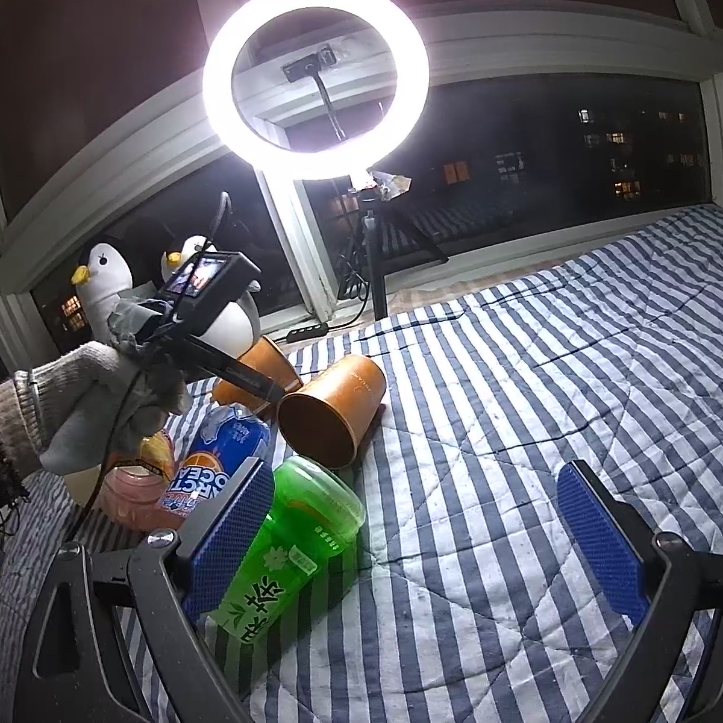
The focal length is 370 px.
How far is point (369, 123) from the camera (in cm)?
43.1
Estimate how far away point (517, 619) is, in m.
0.153
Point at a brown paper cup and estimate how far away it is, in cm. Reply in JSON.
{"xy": [313, 433], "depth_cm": 28.8}
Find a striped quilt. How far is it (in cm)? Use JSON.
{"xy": [714, 367], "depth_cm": 23.9}
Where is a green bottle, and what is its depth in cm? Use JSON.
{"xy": [313, 517], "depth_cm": 18.8}
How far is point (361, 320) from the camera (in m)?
0.528
